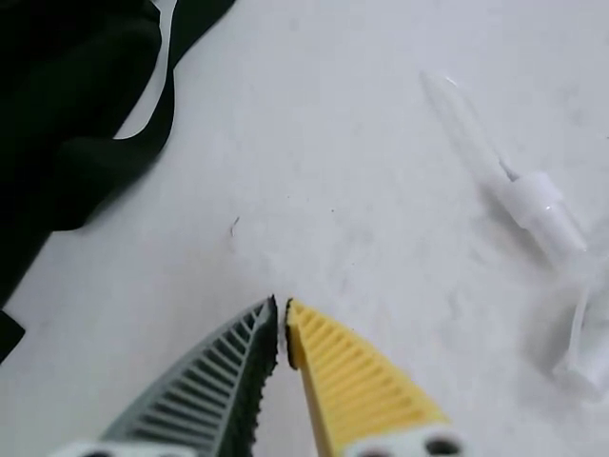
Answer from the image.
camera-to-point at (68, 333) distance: 0.238m
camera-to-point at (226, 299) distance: 0.227m
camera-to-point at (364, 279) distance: 0.215m
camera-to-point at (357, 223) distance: 0.233m
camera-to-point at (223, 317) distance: 0.222m
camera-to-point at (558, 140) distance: 0.231m
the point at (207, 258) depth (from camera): 0.243m
